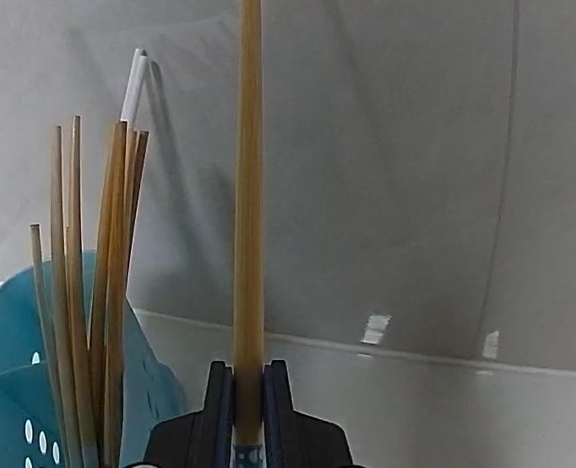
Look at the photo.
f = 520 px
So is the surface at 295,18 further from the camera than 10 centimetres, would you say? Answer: Yes.
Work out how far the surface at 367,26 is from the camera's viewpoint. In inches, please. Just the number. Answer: 8.0
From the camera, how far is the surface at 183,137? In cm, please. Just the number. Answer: 27.5
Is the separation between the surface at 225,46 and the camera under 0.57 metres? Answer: Yes.
